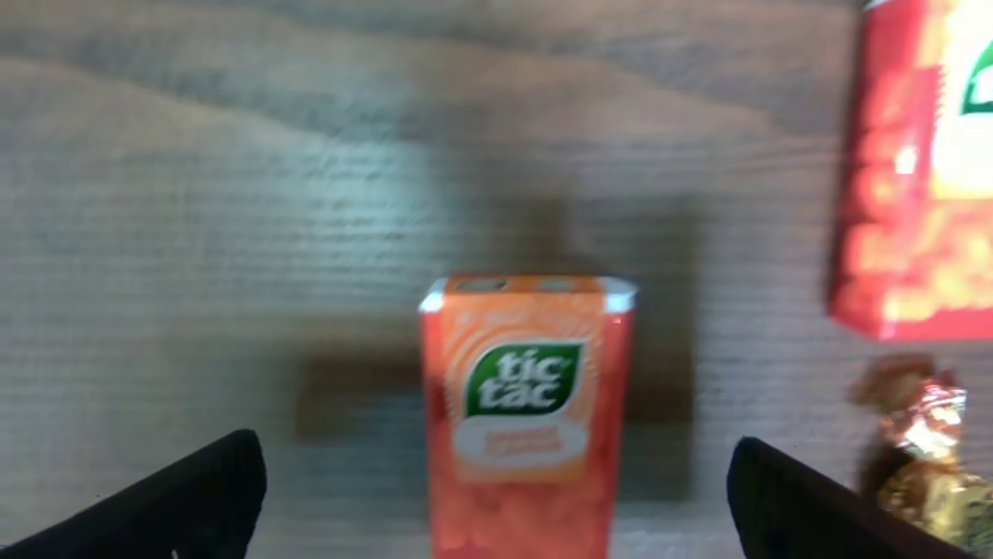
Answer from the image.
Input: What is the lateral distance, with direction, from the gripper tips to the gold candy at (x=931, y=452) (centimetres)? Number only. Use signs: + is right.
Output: +9
